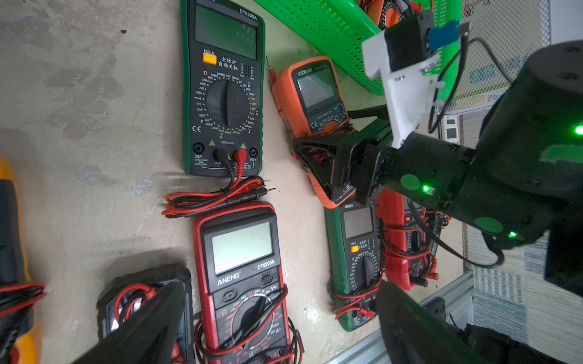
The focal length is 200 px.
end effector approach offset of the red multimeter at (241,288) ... 6.8 cm
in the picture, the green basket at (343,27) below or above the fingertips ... above
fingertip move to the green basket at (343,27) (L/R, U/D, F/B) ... right by 7.0 cm / up by 12.6 cm / forward by 21.6 cm
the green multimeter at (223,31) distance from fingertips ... 22.1 cm
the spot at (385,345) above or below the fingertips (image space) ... below
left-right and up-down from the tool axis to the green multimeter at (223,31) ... left by 5.7 cm / up by 11.7 cm
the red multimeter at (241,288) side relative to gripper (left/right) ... left
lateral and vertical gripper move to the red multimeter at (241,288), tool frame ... left by 3.9 cm / down by 9.2 cm
